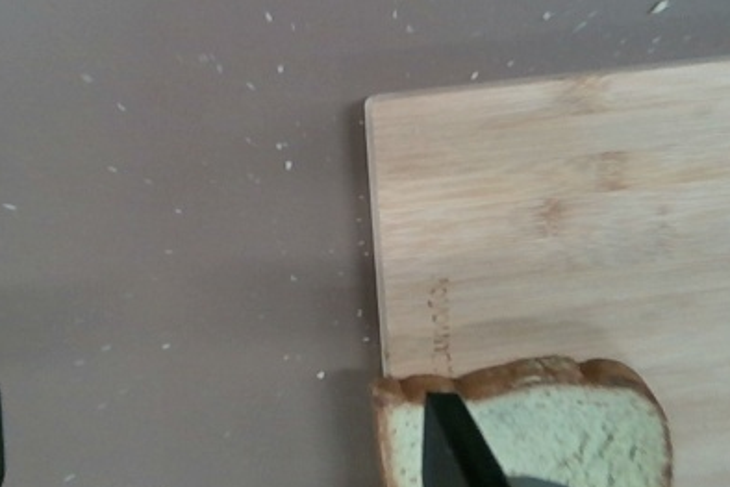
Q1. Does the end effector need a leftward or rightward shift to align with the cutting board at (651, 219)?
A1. Right.

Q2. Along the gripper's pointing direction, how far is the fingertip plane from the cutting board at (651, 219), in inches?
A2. About 6.7 in.

